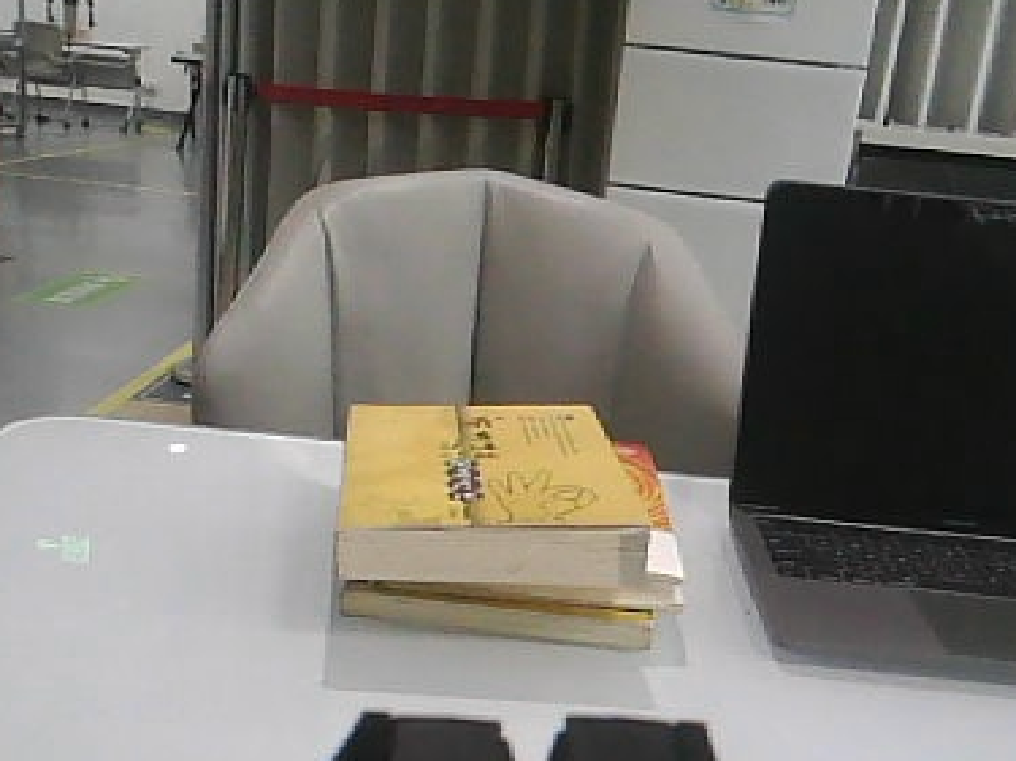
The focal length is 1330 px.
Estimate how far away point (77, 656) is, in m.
0.581
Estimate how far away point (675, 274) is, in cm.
118.4
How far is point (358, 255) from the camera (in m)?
1.138
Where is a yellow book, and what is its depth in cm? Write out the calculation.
Position in the image: (461, 491)
Opposite edges: (341, 488), (641, 498)
Size in pixels = √((641 − 341)² + (498 − 488)²) = 300 px
Physical size ≈ 14.4 cm
Distance = focal length × physical size / size in pixels = 1330 × 14.4 / 300 = 63.8 cm
